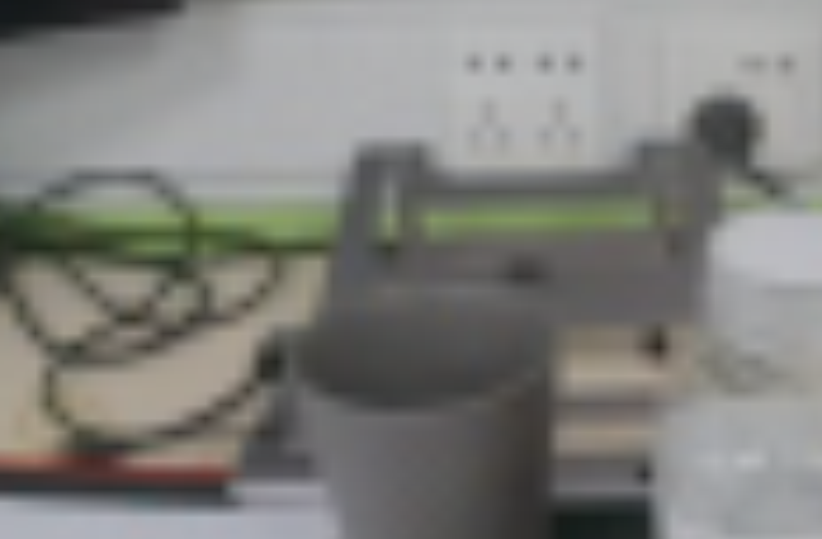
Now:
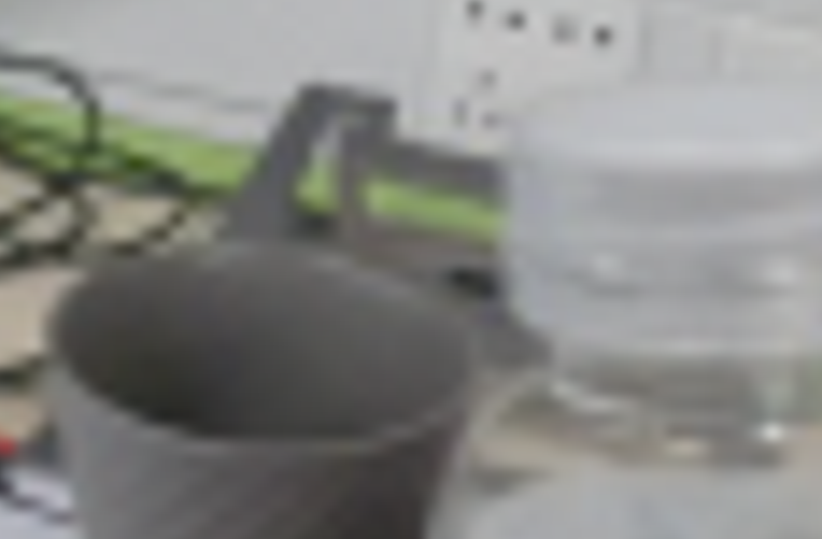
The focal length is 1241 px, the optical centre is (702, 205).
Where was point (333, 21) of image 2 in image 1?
[362, 93]
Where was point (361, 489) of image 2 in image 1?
[507, 424]
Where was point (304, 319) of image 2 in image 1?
[435, 329]
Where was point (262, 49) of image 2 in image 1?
[310, 126]
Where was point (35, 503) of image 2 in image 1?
[261, 502]
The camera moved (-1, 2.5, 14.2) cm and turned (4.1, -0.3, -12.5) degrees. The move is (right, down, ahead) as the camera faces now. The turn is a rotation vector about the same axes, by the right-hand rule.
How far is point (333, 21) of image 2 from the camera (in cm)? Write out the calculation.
Same point in image 1: (362, 93)
Lens distortion: too large to triangulate
Estimated depth: about 51.3 cm
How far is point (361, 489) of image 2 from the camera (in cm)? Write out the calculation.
Same point in image 1: (507, 424)
Lens distortion: too large to triangulate
Estimated depth: about 20.2 cm
